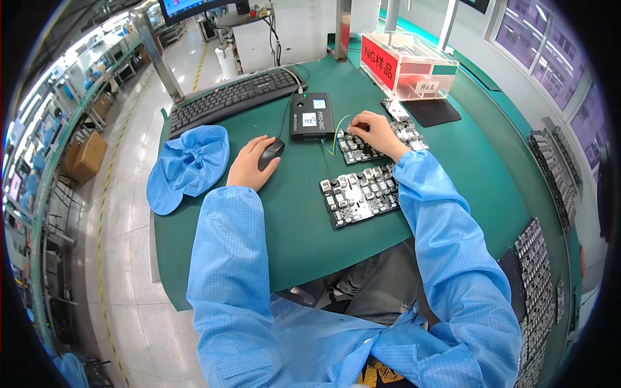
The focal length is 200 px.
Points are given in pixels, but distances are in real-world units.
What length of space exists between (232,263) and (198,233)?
0.307 feet

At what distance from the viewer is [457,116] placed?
0.517 m

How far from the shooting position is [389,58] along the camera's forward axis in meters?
0.444

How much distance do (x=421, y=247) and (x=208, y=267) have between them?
36.9cm

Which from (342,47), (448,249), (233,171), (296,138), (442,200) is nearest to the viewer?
(448,249)

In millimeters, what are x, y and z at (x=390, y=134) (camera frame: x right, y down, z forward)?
(167, -118, 373)

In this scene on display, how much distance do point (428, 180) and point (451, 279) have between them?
0.598ft

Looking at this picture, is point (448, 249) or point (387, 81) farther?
point (387, 81)

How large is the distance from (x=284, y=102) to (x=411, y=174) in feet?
1.217

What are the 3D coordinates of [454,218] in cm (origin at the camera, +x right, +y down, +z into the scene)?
(26.1, 4.7, 28.6)

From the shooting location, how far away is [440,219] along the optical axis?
300mm

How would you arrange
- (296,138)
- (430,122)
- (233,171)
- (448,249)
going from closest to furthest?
(448,249), (233,171), (296,138), (430,122)

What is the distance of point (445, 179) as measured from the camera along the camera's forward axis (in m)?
0.326

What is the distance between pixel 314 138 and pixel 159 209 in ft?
1.344

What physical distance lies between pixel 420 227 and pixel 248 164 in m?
0.343

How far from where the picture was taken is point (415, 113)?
52.5cm

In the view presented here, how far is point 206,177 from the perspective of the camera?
0.388m

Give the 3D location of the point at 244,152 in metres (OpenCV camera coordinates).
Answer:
(-0.128, -0.080, 0.380)

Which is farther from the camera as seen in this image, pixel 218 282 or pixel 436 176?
pixel 436 176

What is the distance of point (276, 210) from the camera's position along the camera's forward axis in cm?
38.1

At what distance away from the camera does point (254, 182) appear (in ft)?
1.210

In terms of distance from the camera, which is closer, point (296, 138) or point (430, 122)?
point (296, 138)

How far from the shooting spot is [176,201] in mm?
374
